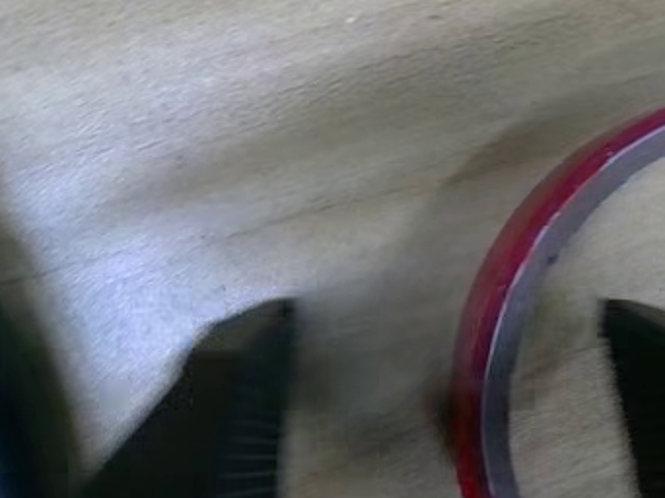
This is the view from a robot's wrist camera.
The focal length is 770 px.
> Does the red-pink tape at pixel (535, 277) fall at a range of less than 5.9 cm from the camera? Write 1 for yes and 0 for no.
0
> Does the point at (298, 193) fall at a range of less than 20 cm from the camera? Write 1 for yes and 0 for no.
1
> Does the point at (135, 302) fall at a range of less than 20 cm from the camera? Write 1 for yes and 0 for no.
1
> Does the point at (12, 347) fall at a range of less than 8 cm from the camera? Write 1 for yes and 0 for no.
0
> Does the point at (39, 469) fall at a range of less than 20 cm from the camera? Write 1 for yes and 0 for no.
1
